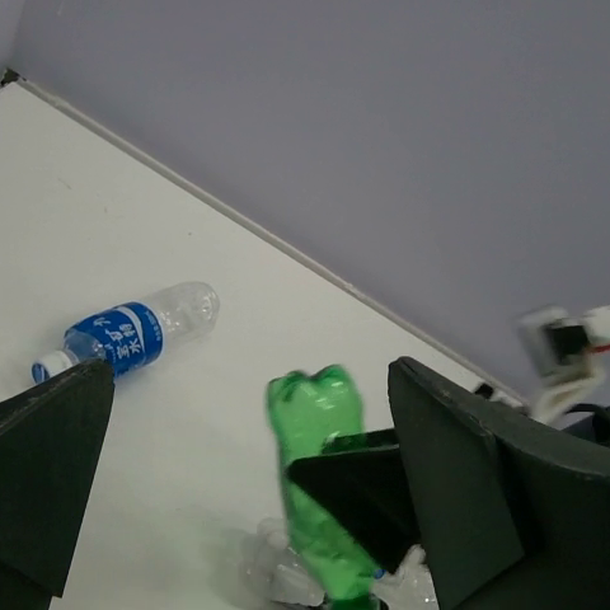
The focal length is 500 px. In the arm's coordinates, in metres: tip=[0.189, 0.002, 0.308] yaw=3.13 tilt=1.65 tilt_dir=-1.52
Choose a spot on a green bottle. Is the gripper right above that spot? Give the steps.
Green bottle: pixel (315, 409)
Going straight down, the gripper lands at: (3, 603)
Gap right in the picture ≈ 0.104 m
Gap up in the picture ≈ 0.075 m
Picture right, in the arm's axes = (cos(yaw), sin(yaw)) = (cos(3.13), sin(3.13)) = (-1.000, 0.012)
Picture up, in the arm's axes = (-sin(yaw), cos(yaw)) = (-0.012, -1.000)
Move = gap right × picture right + gap up × picture up = 0.104 × (-1.000, 0.012) + 0.075 × (-0.012, -1.000) = (-0.105, -0.074) m
Goal = tip + move = (0.189, 0.002) + (-0.105, -0.074) = (0.084, -0.072) m
Distance to move = √((-0.105)² + (-0.074)²) = 0.128 m
Lined up (within 0.02 m)? 0.128 ≥ 0.02, so no
